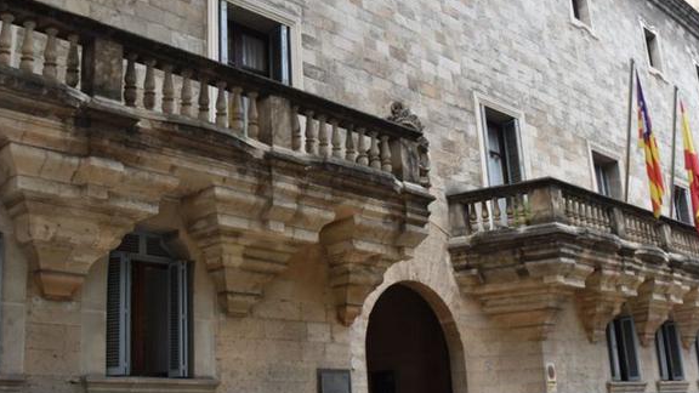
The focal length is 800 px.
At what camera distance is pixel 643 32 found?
22.8 meters

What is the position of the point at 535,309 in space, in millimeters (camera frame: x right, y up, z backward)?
(3167, -1934, -13783)

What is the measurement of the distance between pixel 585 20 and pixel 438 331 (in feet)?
32.7

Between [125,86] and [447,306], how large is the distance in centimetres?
732

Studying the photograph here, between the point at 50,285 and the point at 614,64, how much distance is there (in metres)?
16.5

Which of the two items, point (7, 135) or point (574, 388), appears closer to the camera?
point (7, 135)

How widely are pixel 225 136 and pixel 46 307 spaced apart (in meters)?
2.53

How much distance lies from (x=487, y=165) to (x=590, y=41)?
21.1 feet

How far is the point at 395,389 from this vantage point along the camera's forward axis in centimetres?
1468

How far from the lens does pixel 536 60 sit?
17.5 meters

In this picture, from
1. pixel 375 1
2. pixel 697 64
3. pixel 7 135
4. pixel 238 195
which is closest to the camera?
pixel 7 135

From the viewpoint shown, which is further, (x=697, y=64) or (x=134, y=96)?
(x=697, y=64)

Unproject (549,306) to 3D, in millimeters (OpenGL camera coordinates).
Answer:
(3369, -1858, -13690)

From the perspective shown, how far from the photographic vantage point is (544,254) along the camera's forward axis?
13.3 meters

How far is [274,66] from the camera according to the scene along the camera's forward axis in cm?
1196

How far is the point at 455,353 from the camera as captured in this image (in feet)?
45.0

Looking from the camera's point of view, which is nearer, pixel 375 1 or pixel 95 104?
pixel 95 104

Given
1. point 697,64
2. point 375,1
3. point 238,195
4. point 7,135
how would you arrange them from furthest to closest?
point 697,64 → point 375,1 → point 238,195 → point 7,135

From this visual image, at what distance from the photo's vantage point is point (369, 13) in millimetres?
13638

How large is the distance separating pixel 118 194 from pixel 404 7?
8068mm

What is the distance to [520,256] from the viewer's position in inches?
530

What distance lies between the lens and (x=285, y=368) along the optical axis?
10.1 meters

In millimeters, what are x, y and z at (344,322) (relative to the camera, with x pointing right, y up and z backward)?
(-79, -1728, -11011)
